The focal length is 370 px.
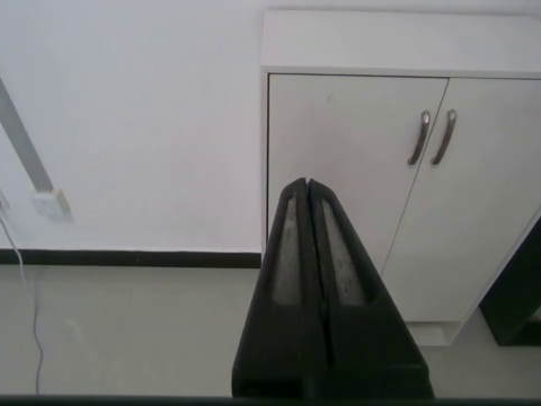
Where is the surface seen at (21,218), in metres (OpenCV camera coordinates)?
(-0.701, 0.043, 1.039)

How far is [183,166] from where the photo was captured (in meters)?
0.917

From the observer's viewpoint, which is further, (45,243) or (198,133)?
(45,243)

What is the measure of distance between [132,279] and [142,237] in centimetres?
14.6

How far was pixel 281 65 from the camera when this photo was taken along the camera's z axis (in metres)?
0.461

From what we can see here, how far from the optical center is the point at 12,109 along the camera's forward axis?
0.814 meters

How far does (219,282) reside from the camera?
3.686 feet

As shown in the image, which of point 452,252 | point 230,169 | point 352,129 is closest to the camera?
point 352,129

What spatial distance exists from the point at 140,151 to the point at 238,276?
18.98 inches

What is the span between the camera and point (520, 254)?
0.887m

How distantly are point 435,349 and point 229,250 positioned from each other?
0.652m

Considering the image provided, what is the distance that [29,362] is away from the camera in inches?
37.67

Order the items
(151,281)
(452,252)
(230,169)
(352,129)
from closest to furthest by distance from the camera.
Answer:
(352,129), (452,252), (230,169), (151,281)

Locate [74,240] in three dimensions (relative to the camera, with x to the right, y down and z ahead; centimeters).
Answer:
(-58.4, 11.3, 110.0)

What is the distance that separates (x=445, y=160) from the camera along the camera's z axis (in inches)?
22.68

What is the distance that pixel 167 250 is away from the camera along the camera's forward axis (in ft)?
3.690

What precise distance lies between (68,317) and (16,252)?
0.276 metres

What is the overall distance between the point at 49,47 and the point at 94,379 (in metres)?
0.780

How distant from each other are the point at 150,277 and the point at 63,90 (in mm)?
587

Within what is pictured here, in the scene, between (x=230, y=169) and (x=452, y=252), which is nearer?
(x=452, y=252)

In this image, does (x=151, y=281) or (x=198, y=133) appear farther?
(x=151, y=281)

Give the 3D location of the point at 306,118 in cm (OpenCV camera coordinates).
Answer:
(4.9, -11.7, 51.3)

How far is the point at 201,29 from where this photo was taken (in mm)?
709
